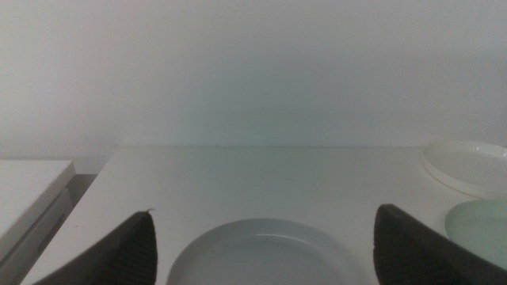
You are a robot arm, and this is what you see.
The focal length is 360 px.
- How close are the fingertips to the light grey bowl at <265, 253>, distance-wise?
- 0.282 m
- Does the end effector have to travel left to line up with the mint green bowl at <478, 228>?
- nope
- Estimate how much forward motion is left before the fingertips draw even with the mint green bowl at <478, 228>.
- 0.260 m
